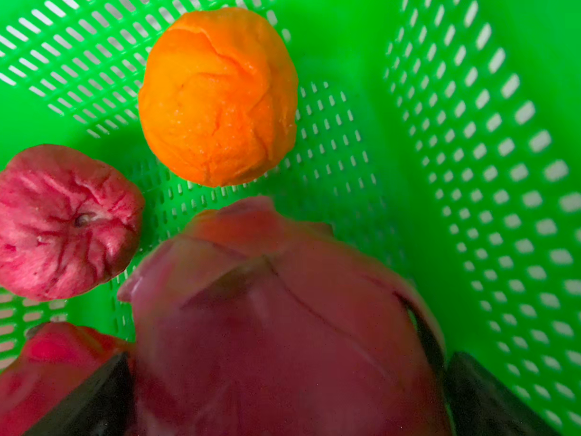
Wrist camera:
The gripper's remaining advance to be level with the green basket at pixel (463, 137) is 5cm.
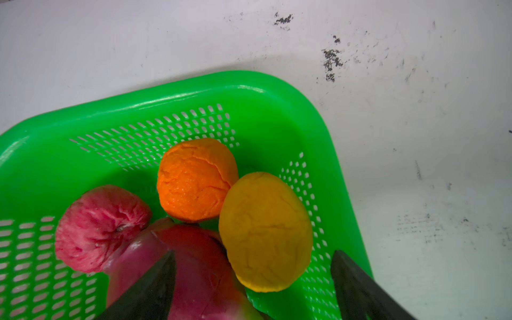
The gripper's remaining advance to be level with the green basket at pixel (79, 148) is 8cm.
